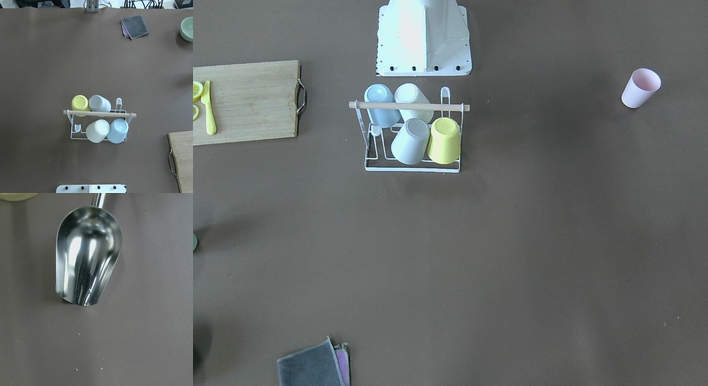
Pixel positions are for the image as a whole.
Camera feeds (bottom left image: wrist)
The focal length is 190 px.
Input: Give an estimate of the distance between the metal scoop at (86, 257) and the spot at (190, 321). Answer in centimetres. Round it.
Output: About 19 centimetres.
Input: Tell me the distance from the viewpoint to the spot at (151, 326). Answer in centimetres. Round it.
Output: About 29 centimetres.
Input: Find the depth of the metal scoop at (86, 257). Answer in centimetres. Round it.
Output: About 28 centimetres.
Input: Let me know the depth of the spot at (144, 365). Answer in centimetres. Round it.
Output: About 29 centimetres.
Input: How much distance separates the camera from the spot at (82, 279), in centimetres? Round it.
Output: About 29 centimetres.
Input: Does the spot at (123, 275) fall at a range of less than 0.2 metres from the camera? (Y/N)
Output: N.
